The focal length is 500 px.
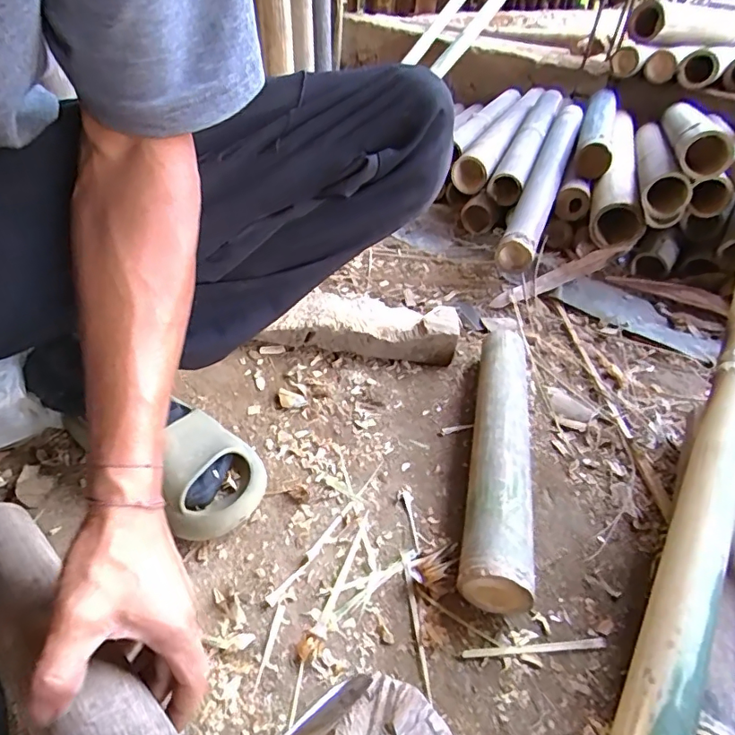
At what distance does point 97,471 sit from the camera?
29.7 centimetres

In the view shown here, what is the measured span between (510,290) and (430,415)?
0.980 feet

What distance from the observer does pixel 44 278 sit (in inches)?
15.07

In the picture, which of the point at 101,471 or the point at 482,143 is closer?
the point at 101,471

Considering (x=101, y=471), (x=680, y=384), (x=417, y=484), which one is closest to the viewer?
(x=101, y=471)

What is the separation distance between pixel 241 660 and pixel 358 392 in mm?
321

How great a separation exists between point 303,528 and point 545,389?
36.1 cm

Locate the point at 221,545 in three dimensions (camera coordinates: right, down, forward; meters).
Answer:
(-0.128, 0.156, 0.442)

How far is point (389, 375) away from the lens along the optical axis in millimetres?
646

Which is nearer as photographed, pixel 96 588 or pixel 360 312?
pixel 96 588

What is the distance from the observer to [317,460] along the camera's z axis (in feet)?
1.739

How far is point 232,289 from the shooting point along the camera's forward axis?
44.2cm

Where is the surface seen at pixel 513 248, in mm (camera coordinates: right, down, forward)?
(212, -173, 735)

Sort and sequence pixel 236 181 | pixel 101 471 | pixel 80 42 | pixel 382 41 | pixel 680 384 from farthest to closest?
1. pixel 382 41
2. pixel 680 384
3. pixel 236 181
4. pixel 101 471
5. pixel 80 42

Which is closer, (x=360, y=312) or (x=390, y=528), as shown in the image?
(x=390, y=528)

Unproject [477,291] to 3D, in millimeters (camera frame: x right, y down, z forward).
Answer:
(175, -121, 806)

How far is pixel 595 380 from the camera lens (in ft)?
2.158

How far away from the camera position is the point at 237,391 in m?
0.604

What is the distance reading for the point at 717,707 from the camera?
0.327 metres

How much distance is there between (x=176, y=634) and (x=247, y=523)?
168 millimetres

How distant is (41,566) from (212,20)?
14.61 inches

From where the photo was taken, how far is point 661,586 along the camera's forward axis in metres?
0.337

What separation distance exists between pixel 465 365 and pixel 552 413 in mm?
126
